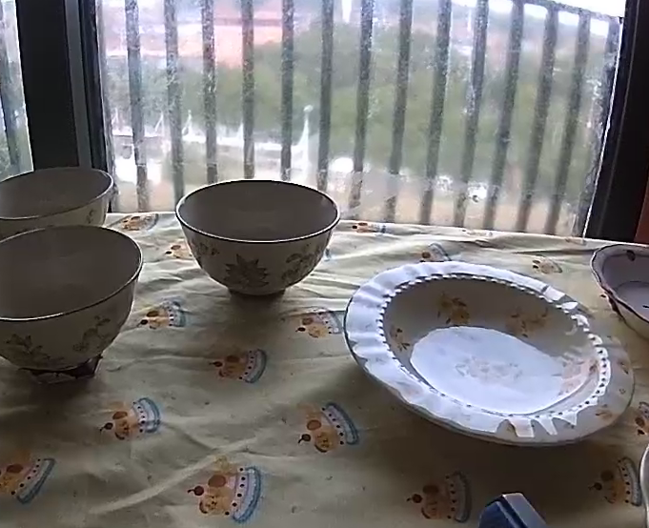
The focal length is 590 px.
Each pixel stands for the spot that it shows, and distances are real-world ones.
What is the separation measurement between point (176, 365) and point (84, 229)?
122 mm

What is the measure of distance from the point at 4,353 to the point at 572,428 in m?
0.341

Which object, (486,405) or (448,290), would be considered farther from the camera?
(448,290)

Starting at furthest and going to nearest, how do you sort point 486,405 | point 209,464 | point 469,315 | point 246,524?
point 469,315 > point 486,405 > point 209,464 > point 246,524

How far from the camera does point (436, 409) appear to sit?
31.3 centimetres

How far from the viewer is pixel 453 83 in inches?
29.48

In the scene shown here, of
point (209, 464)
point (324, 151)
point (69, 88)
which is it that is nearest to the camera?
point (209, 464)

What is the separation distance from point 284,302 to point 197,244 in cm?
8.8

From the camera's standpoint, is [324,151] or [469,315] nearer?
[469,315]

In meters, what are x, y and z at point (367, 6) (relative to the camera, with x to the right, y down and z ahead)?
(0.064, -0.331, 0.704)

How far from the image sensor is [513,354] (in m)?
0.414

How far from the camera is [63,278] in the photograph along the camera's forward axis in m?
0.387

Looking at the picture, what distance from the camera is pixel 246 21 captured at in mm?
708

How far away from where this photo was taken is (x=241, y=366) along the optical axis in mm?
387

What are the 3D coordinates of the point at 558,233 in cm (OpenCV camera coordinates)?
(35.0, -5.1, 82.6)

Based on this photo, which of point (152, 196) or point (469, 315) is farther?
point (152, 196)

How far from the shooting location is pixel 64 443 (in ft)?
0.996

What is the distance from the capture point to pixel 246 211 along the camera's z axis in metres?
0.497

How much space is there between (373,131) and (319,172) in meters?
0.094

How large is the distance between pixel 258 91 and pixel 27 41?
0.306 m

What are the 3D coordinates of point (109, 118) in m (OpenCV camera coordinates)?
(-0.289, -0.206, 0.753)

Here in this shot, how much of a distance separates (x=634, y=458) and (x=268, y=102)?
1.998ft

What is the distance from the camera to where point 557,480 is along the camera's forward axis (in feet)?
1.026
